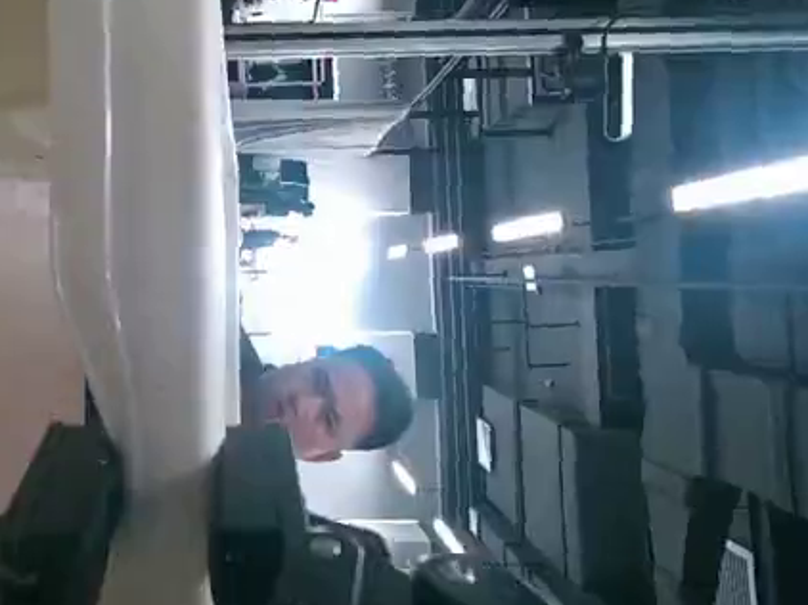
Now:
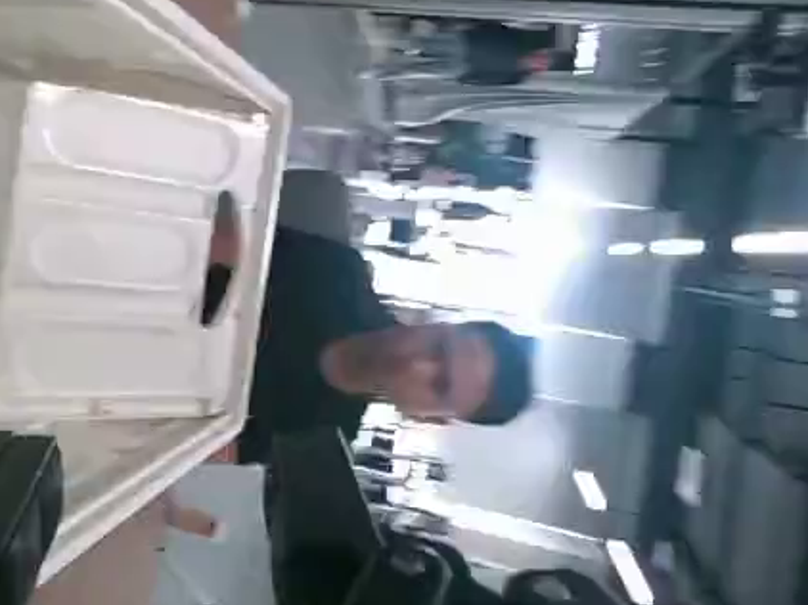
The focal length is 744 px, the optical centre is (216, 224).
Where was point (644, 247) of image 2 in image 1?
[412, 248]
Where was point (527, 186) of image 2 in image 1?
[312, 207]
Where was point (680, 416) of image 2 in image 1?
[470, 392]
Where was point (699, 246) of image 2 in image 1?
[455, 239]
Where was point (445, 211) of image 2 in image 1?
[236, 242]
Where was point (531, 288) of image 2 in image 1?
[333, 300]
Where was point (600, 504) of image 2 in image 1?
[413, 488]
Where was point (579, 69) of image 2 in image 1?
[333, 96]
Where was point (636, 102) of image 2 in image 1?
[385, 120]
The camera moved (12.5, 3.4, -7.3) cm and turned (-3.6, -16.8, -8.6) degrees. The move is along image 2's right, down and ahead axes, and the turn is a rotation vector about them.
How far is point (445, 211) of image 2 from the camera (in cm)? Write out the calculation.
Same point in image 1: (236, 242)
Lens distortion: small
Corrected for the turn = (236, 242) rotated by (3.6, 16.8, 8.6) degrees = (462, 215)
Disparity in x = 462 - 445 = 17 px
Pixels from centre = 462 - 216 = 246 px
Depth = (focal length * move right - pixels from centre * move ahead) / disparity = (744 * 12.5 - 246 * (-7.3)) / 17 = (9300 - (-1795.8)) / 17 = 11095.8 / 17 = 652.7 cm
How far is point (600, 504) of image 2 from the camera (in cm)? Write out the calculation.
Same point in image 1: (413, 488)
Lens distortion: small
Corrected for the turn = (413, 488) rotated by (3.6, 16.8, 8.6) degrees = (620, 512)
Disparity in x = 620 - 600 = 20 px
Pixels from centre = 620 - 216 = 404 px
Depth = (focal length * move right - pixels from centre * move ahead) / disparity = (744 * 12.5 - 404 * (-7.3)) / 20 = (9300 - (-2949.2)) / 20 = 12249.2 / 20 = 612.5 cm
